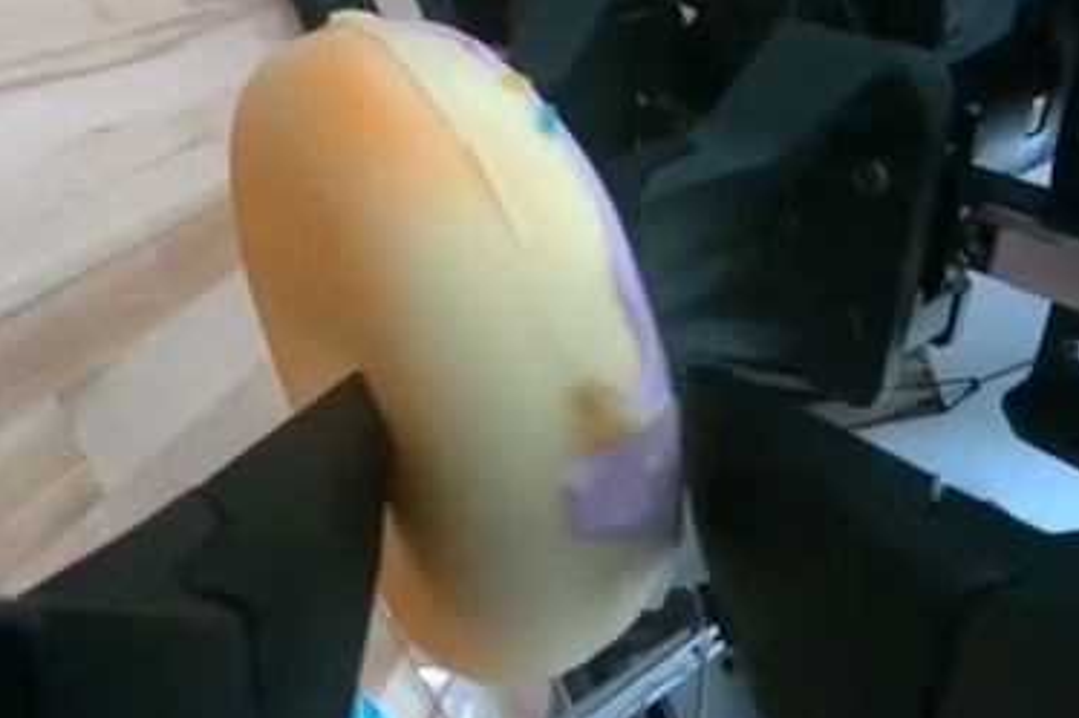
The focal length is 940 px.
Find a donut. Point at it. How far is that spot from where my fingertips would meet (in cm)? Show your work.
Where the fingertips would meet: pixel (548, 409), depth ~ 11.0 cm
Donut: pixel (439, 263), depth ~ 9.6 cm
Forward = object depth - fingertip depth = 9.6 - 11.0 = -1.4 cm
Right of the fingertips ~ -1.2 cm
Down from the fingertips ~ -1.7 cm
Distance = sqrt(forward**2 + right**2 + down**2) = sqrt((-1.4)**2 + (-1.2)**2 + (-1.7)**2) = 2.5 cm
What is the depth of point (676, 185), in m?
0.136
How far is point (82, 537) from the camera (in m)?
0.344
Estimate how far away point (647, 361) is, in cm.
9.9
